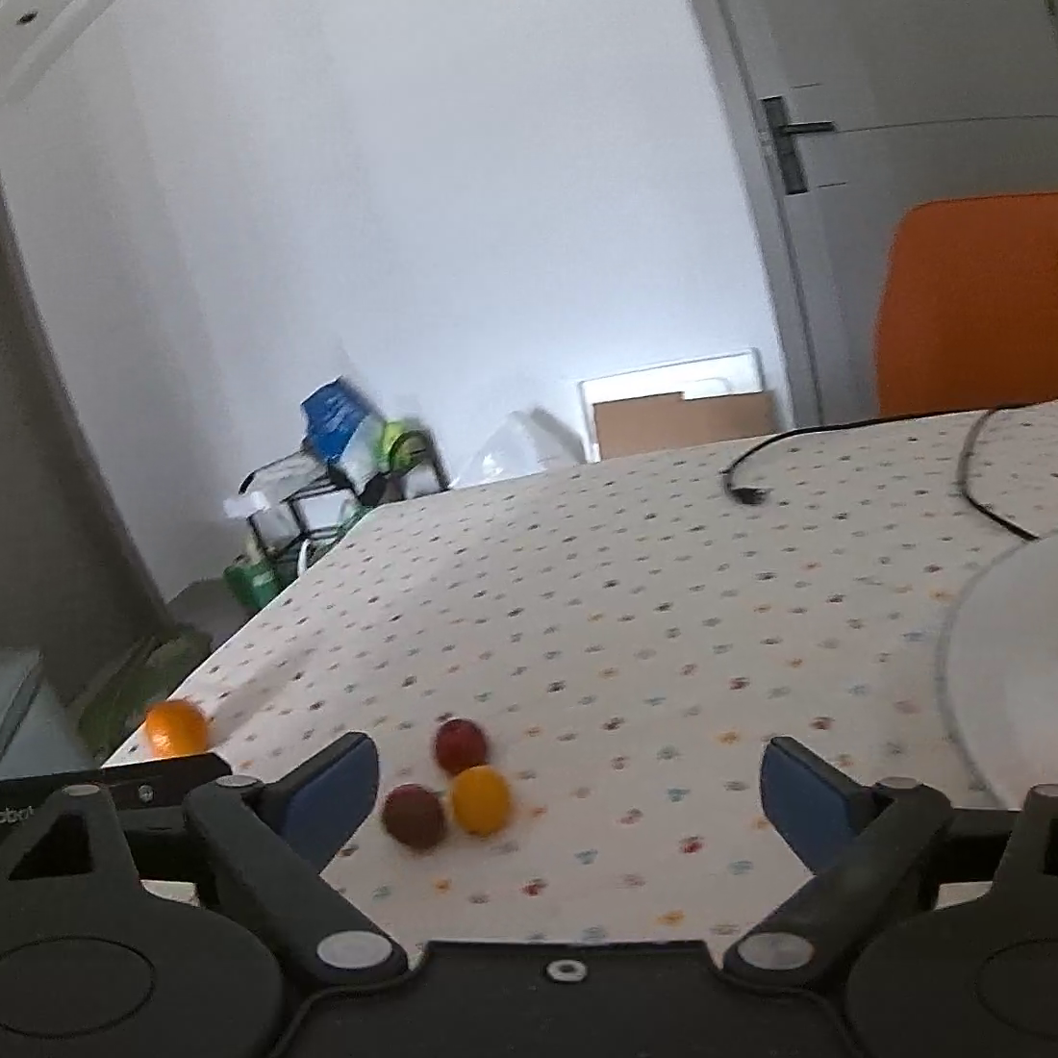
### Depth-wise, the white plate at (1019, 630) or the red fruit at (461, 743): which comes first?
It's the white plate.

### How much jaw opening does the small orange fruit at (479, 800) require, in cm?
It measures about 2.8 centimetres.

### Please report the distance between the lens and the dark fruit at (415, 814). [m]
Roughly 0.263 metres.

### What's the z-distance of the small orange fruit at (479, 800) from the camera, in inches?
10.3 inches from the camera.

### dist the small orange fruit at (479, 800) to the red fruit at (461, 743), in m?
Approximately 0.039 metres.

